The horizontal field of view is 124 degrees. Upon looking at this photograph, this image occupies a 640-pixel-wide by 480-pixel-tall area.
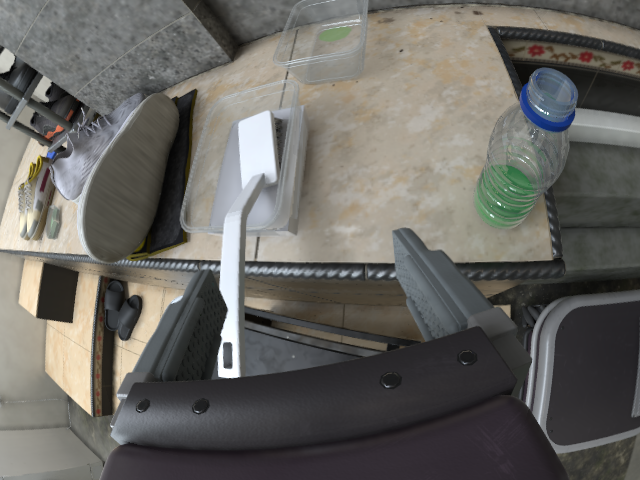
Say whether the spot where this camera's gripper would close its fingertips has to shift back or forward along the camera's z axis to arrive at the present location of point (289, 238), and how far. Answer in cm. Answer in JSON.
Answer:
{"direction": "forward", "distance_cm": 15.1}

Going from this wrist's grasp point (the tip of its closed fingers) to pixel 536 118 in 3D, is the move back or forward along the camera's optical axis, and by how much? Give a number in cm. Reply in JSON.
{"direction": "back", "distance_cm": 4.2}

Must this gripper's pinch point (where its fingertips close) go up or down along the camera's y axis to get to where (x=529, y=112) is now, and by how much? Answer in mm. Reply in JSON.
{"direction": "up", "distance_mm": 81}

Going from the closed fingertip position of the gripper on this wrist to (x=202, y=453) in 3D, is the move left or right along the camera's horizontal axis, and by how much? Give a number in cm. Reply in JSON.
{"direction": "left", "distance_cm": 1.6}

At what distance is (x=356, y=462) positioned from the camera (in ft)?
0.13

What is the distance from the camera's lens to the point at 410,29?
333mm

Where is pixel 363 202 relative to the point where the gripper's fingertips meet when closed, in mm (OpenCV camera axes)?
(51, -54, 134)

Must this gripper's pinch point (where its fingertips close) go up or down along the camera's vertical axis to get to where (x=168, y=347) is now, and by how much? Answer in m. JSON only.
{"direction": "down", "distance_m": 0.022}

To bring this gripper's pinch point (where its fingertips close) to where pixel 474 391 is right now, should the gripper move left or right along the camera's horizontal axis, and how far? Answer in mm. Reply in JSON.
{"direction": "right", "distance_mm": 38}

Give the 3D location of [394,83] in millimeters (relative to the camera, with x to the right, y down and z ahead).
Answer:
(90, -189, 315)

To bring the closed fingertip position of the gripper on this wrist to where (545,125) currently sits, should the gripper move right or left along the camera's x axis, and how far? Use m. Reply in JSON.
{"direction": "right", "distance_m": 0.120}

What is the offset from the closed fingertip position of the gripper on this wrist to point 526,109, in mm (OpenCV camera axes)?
(112, -83, -39)

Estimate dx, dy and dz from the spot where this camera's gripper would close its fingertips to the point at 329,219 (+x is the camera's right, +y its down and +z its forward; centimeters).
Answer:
(1.7, -3.8, 14.2)

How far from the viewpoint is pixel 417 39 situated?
1.063 feet

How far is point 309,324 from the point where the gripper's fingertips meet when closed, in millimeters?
436

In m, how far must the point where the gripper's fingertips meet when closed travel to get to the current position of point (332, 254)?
0.13

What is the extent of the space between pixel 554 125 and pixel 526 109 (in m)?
0.02

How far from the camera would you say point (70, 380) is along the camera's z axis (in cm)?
110.8
